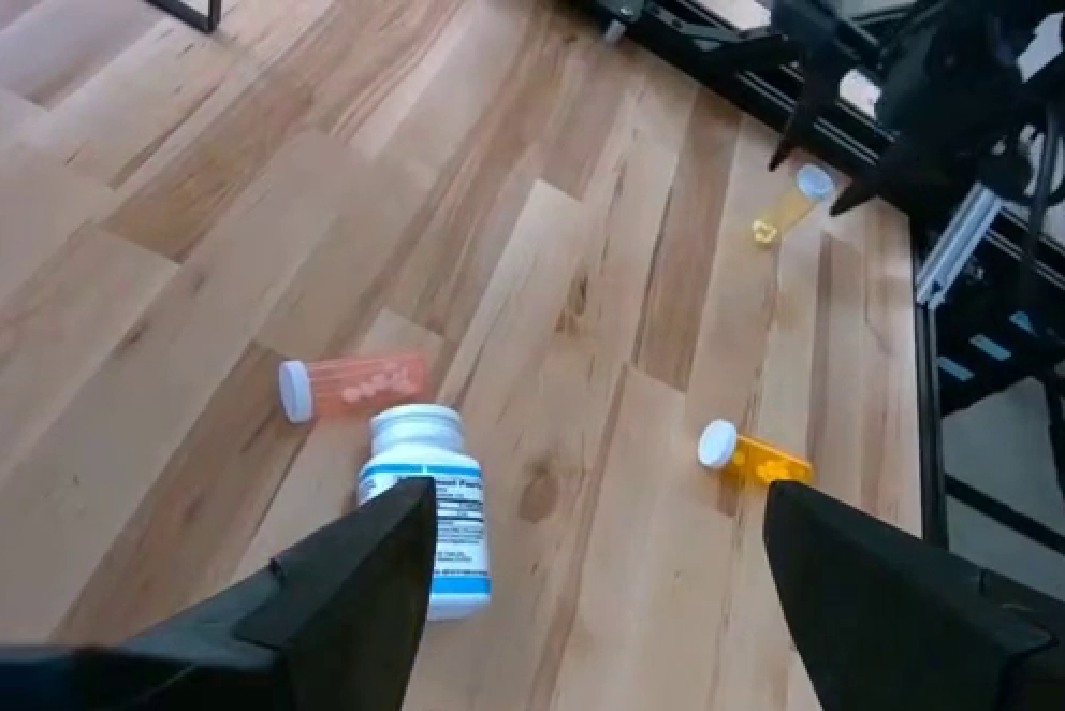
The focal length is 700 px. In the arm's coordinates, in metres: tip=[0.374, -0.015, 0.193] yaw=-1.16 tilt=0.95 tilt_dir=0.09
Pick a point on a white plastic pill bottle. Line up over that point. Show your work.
White plastic pill bottle: at (415, 430)
Where the gripper would land: (369, 687)
Error right in the picture ≈ 0.000 m
Error up in the picture ≈ 0.094 m
Picture right, in the arm's axes = (cos(yaw), sin(yaw)) = (cos(-1.16), sin(-1.16)) = (0.399, -0.917)
Picture up, in the arm's axes = (-sin(yaw), cos(yaw)) = (0.917, 0.399)
Move = error right · picture right + error up · picture up = 0.000 · (0.399, -0.917) + 0.094 · (0.917, 0.399) = (0.086, 0.038) m
New position = tip + move = (0.374, -0.015) + (0.086, 0.038) = (0.460, 0.023) m
Distance to move = √(0.086² + 0.038²) = 0.094 m
Lined up before moving (within 0.02 m)? 0.094 ≥ 0.02, so no
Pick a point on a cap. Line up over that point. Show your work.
Cap: at (297, 394)
Where the gripper would land: (369, 687)
Error right in the picture ≈ -0.049 m
Error up in the picture ≈ 0.108 m
Picture right, in the arm's axes = (cos(yaw), sin(yaw)) = (cos(-1.16), sin(-1.16)) = (0.399, -0.917)
Picture up, in the arm's axes = (-sin(yaw), cos(yaw)) = (0.917, 0.399)
Move = error right · picture right + error up · picture up = -0.049 · (0.399, -0.917) + 0.108 · (0.917, 0.399) = (0.079, 0.088) m
New position = tip + move = (0.374, -0.015) + (0.079, 0.088) = (0.453, 0.073) m
Distance to move = √(0.079² + 0.088²) = 0.118 m
Lined up before moving (within 0.02 m)? 0.118 ≥ 0.02, so no
